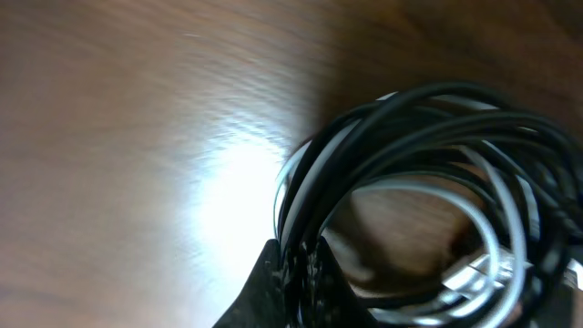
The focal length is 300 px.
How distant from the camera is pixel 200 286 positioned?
14.3 cm

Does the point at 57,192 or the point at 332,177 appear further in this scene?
the point at 57,192

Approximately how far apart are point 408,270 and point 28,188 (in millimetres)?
176

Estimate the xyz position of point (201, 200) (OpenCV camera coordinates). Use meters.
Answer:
(-0.037, 0.016, 0.126)

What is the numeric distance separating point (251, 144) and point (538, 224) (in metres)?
0.108

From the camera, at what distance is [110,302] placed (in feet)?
0.515

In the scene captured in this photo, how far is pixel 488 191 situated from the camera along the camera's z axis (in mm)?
104

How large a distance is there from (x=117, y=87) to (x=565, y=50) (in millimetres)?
152

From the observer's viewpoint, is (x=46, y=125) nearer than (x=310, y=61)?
No

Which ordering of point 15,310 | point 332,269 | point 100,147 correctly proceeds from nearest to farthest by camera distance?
point 332,269, point 100,147, point 15,310

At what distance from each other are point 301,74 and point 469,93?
0.055 meters

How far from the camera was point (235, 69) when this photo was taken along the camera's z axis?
0.345ft

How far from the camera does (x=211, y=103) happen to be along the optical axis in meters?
0.111

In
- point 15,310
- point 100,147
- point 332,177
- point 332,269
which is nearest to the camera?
point 332,269

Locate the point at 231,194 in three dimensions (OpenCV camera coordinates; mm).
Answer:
(-24, 13, 123)

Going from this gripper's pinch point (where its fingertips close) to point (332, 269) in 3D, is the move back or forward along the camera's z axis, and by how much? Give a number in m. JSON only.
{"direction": "back", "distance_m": 0.019}

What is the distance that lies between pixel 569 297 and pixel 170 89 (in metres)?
0.170

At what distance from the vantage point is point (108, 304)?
0.517 feet

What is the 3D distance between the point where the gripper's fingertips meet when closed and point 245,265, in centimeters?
4.6

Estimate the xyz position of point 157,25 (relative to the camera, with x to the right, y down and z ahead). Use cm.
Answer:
(-4.7, -4.8, 10.4)

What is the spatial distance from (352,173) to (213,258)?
7.8 cm

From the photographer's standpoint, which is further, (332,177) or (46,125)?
(46,125)

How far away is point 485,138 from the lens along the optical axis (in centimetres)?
9.6

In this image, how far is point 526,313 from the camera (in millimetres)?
114

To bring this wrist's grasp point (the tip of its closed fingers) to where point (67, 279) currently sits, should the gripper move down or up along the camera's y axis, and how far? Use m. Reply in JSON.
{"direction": "down", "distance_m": 0.027}

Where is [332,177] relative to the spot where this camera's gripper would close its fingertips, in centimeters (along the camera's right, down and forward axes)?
(1.5, -3.0, 0.5)

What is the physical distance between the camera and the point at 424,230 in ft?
0.379
